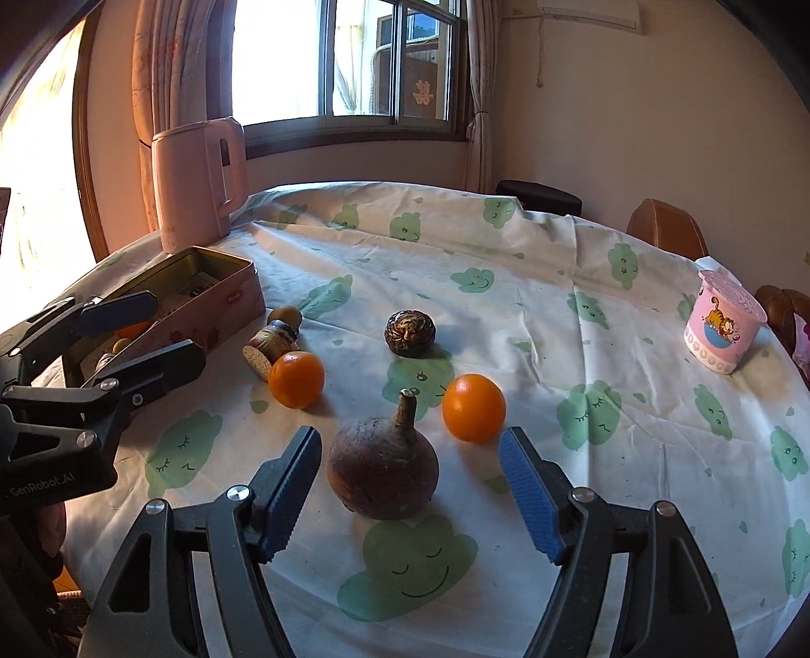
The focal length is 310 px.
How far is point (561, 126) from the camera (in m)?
1.659
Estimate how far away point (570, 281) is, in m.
0.323
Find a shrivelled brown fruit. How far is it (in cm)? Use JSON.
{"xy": [380, 464], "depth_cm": 11.4}
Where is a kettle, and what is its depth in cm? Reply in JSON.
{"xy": [195, 211], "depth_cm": 37.5}
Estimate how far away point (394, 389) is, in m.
0.197
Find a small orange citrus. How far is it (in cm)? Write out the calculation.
Position in the image: (474, 405)
Opposite edges: (467, 440), (480, 375)
Size in the image = sqrt((480 - 467)^2 + (440 - 375)^2) = 66 px
True size ≈ 3.6 cm
Distance from the camera = focal length * true size / size in the image = 310 * 3.6 / 66 = 16.9 cm
